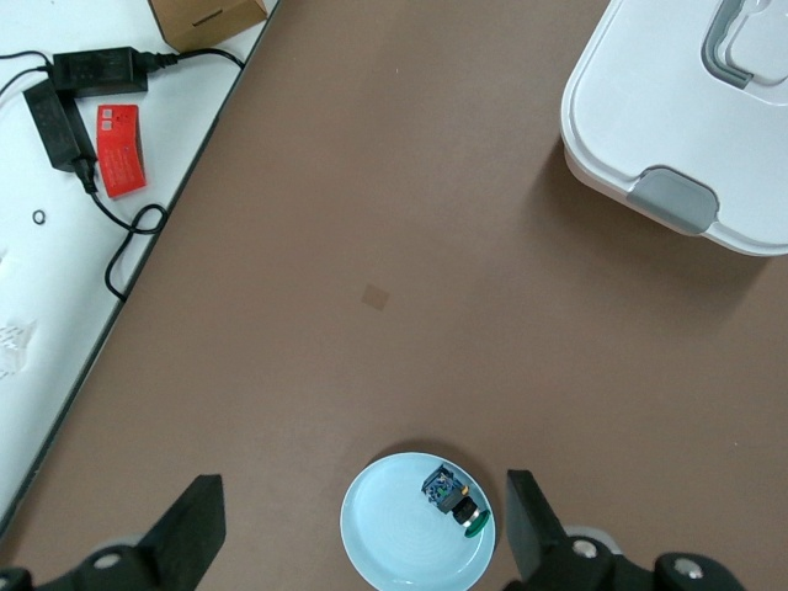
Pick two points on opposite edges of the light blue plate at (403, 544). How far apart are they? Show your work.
Real size ≈ 18.4 cm
Edge pixels: (340, 522), (494, 522)
Size in pixels = 494 − 340 = 154 px
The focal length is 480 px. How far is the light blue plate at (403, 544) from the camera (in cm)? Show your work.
Depth = focal length × real size / size in pixels = 480 × 18.4 / 154 = 57.4 cm
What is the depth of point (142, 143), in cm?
59.5
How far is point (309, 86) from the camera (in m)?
0.570
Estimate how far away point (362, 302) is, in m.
0.573
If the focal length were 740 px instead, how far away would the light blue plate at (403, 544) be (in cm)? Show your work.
Depth = focal length × real size / size in pixels = 740 × 18.4 / 154 = 88.4 cm
